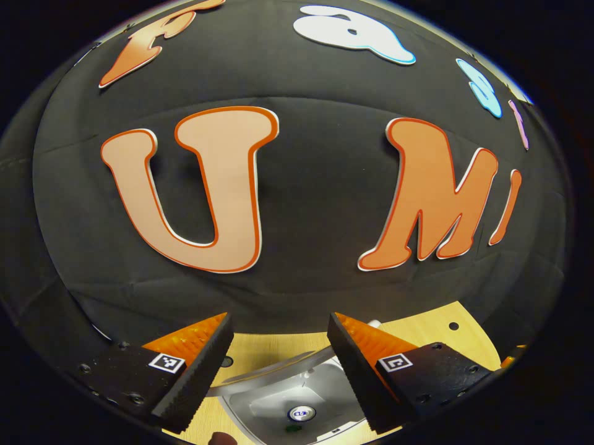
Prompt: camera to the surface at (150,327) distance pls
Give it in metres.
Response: Maybe 0.408 metres.

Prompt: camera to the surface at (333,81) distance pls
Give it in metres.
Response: Maybe 0.219 metres.

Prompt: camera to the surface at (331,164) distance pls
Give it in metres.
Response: Maybe 0.274 metres.

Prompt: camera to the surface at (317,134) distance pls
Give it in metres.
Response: Maybe 0.253 metres.

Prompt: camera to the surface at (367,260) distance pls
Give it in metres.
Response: Maybe 0.359 metres.

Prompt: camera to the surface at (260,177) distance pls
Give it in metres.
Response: Maybe 0.270 metres.

